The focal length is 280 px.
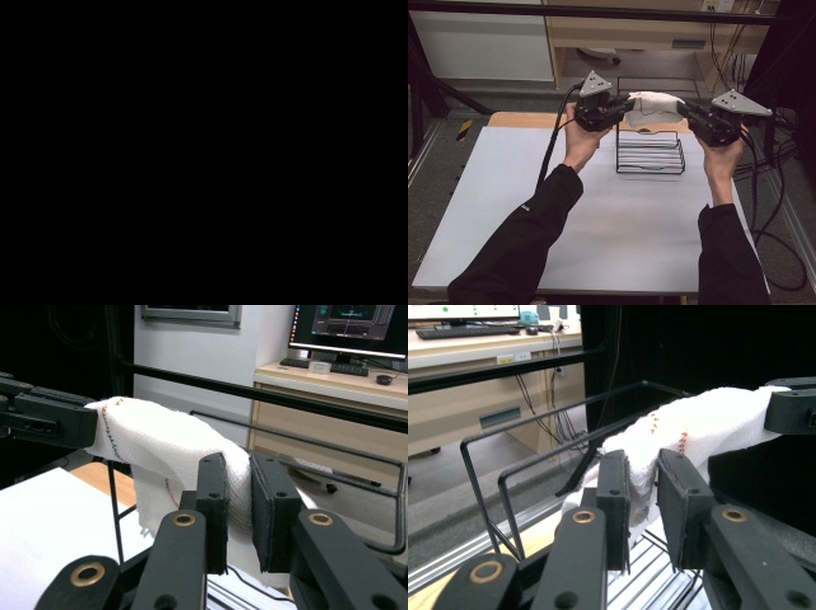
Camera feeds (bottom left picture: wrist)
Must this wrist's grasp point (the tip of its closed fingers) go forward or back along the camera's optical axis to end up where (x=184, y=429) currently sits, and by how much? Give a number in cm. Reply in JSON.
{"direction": "forward", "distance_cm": 2.3}

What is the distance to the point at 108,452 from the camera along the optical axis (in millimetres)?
160

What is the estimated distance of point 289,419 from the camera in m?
1.381

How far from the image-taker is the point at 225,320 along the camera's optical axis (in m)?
1.331

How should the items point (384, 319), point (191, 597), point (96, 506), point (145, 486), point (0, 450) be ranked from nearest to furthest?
point (191, 597)
point (145, 486)
point (96, 506)
point (384, 319)
point (0, 450)

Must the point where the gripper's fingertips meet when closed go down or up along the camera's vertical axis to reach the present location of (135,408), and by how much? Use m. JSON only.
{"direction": "up", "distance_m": 0.037}

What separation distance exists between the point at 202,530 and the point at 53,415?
0.120m

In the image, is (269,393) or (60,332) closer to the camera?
(269,393)

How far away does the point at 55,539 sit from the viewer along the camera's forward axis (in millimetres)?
470

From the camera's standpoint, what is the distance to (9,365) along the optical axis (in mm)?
1264

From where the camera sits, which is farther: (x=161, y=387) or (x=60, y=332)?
(x=161, y=387)

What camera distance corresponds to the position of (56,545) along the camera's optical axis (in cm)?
45.7

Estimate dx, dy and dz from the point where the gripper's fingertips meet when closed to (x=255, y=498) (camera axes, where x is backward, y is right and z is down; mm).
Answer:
(22, 5, 5)

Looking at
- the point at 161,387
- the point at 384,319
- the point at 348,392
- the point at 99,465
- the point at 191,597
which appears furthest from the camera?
the point at 161,387

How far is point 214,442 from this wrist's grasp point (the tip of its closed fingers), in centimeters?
1.8

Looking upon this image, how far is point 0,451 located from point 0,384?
161.5 centimetres

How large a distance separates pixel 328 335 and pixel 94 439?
1.653 meters

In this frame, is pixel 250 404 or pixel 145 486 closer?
pixel 145 486

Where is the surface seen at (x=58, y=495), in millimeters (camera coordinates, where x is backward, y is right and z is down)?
(-581, -303, 78)

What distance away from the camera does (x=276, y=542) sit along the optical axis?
7.8 centimetres

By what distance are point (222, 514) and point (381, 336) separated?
1.658m

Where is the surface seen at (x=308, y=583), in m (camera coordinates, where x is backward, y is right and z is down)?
(-0.069, 0.027, 0.032)

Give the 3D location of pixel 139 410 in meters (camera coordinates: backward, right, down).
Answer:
(-0.158, -0.036, -0.027)

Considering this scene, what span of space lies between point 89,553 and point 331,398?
112.9cm

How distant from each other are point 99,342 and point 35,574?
4.543 ft

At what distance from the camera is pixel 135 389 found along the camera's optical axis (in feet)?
6.214

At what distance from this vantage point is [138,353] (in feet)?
5.756
